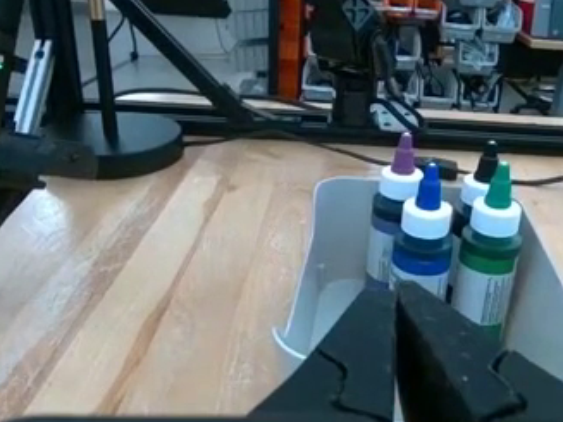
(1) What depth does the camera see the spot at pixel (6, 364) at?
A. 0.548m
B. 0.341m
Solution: B
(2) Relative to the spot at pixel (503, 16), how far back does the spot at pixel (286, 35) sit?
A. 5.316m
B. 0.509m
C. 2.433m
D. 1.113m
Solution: B
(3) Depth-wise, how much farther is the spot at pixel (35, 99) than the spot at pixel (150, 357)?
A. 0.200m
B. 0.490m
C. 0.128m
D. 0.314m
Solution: D
